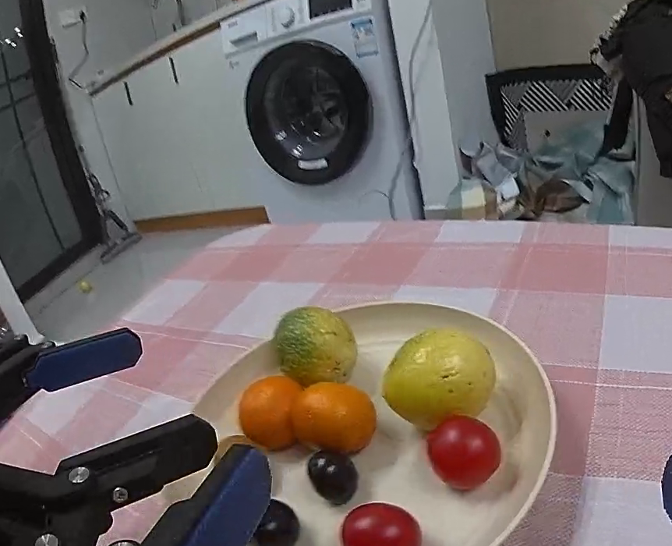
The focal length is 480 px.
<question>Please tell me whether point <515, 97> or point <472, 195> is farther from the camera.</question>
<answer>point <515, 97></answer>
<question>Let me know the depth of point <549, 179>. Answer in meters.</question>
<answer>1.18</answer>
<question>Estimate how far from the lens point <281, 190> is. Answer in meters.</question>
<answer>1.47</answer>
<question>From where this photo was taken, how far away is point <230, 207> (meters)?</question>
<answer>1.68</answer>
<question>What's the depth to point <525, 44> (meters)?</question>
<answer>1.31</answer>
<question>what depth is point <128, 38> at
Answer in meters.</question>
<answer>1.91</answer>
